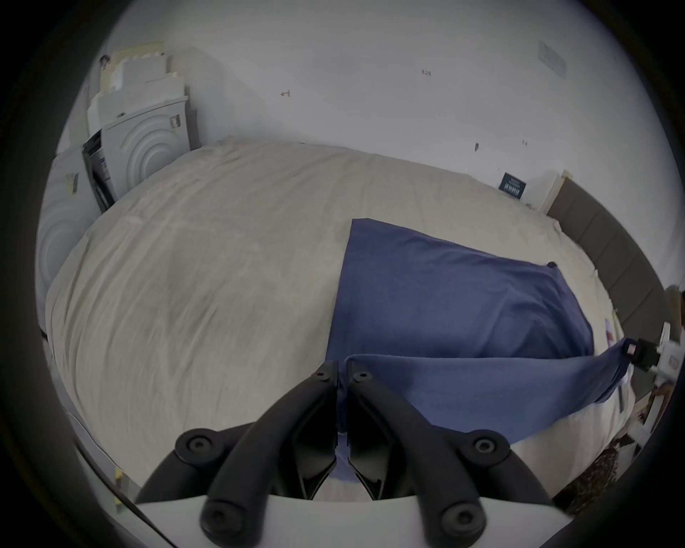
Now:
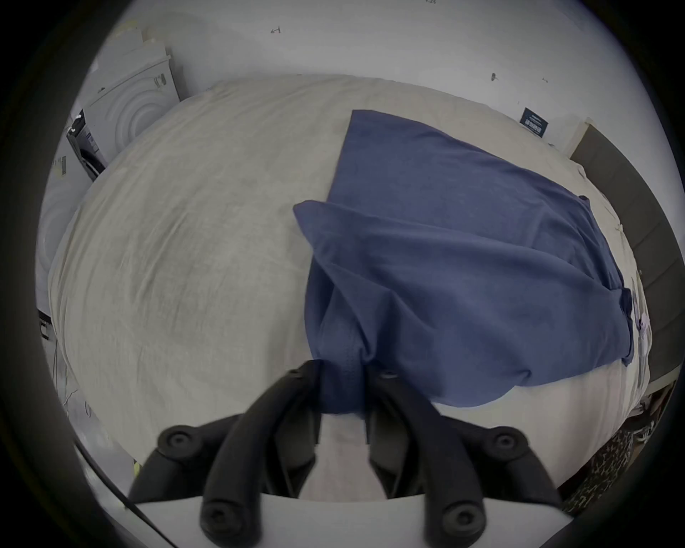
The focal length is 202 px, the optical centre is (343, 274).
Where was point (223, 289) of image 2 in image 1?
[260, 380]
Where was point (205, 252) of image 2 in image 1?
[240, 348]
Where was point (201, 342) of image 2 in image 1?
[245, 415]
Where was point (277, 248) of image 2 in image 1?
[298, 353]
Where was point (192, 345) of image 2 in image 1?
[237, 417]
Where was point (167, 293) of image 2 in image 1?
[209, 375]
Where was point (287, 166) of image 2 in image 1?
[300, 275]
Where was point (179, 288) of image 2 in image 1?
[221, 373]
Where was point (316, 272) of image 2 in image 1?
hidden
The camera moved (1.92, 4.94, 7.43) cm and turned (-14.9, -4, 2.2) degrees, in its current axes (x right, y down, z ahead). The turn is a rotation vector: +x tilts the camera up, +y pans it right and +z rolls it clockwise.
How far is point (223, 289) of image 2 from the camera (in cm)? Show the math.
Same point in image 1: (260, 380)
Lens distortion: too large to triangulate
Depth ≈ 13.1 cm
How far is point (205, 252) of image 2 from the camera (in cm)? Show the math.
Same point in image 1: (240, 348)
Lens distortion: too large to triangulate
Depth ≈ 14.4 cm
